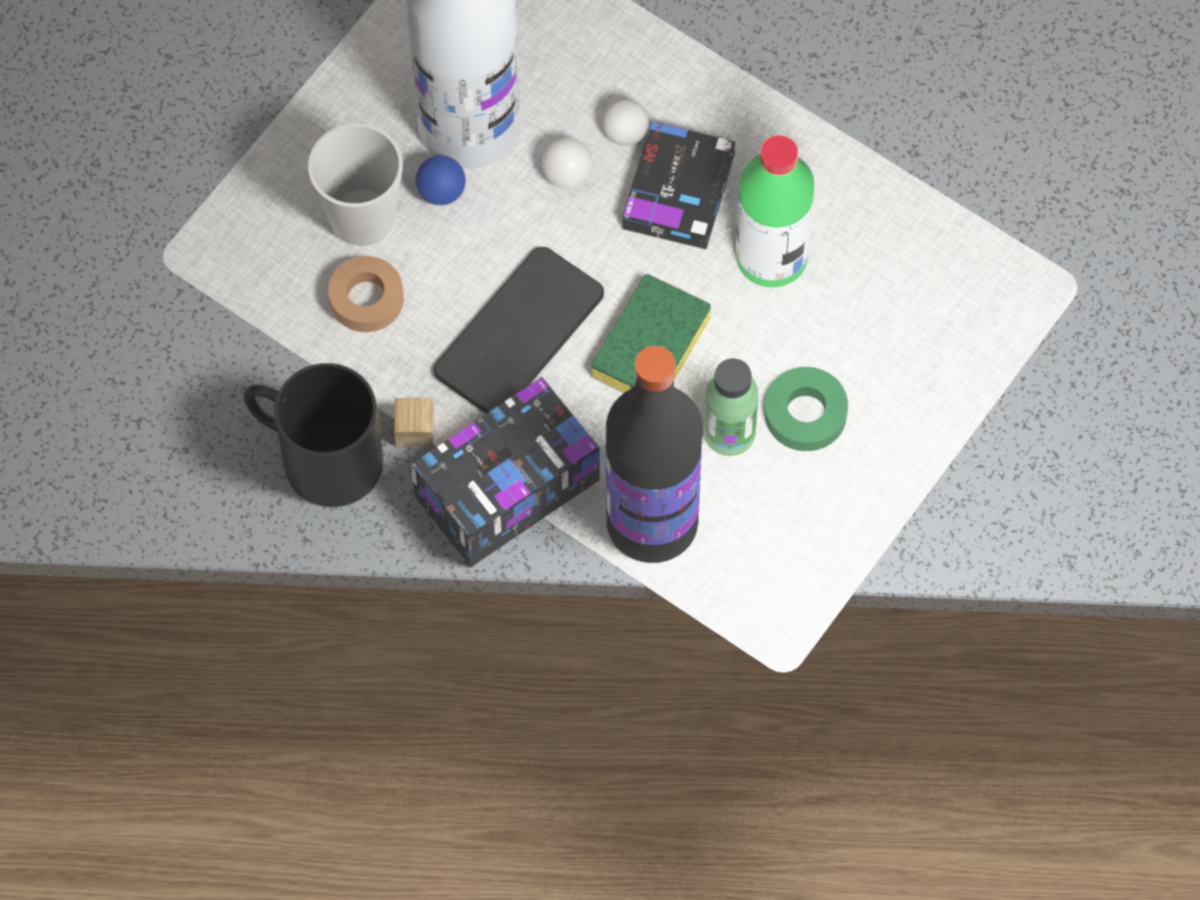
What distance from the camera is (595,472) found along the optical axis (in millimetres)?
3352

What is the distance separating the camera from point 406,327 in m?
3.43

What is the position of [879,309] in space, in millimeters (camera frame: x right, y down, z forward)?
(234, -118, 3437)

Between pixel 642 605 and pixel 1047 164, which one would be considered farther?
pixel 642 605

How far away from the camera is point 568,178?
345.4 cm

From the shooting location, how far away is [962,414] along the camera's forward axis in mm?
3397

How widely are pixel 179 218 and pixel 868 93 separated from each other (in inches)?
23.60

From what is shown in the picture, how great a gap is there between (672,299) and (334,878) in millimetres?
811

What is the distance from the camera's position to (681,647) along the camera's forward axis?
4.03 metres

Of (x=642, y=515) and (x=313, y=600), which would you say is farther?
(x=313, y=600)

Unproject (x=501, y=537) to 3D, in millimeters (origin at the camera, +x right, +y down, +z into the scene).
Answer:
(-80, 71, 3332)

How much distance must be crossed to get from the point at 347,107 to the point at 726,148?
33.0 centimetres

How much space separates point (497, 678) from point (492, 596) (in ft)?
0.28

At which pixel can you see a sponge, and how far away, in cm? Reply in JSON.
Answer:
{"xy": [649, 326], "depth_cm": 340.2}

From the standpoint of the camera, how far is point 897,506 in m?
3.36

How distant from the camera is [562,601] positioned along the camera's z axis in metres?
4.05

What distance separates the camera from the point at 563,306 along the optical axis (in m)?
3.43
